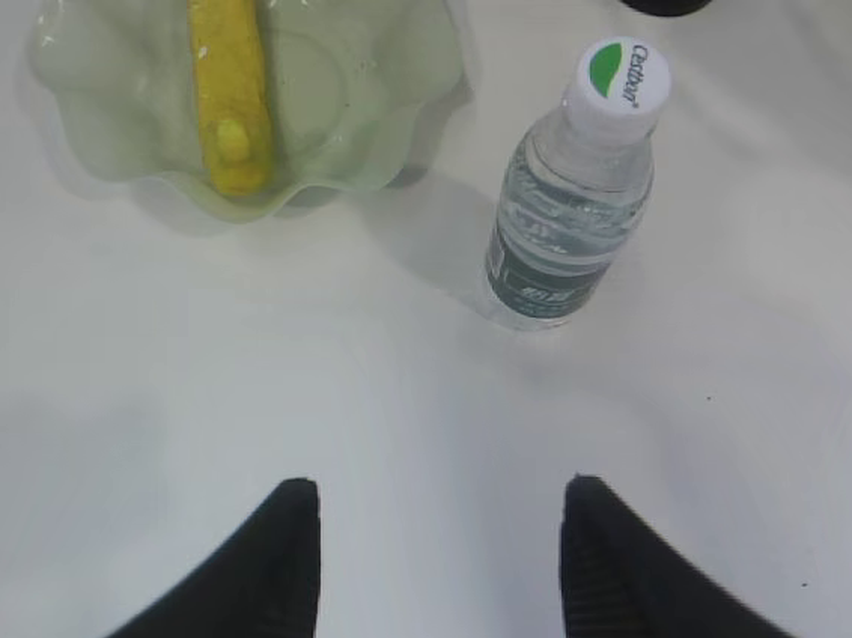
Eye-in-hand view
(1) If only the left half of the picture were kept, would the banana be cropped out?
Solution: No.
(2) From the camera's view, the banana is on which side of the bottle @ 566,211: right or left?
Solution: Left.
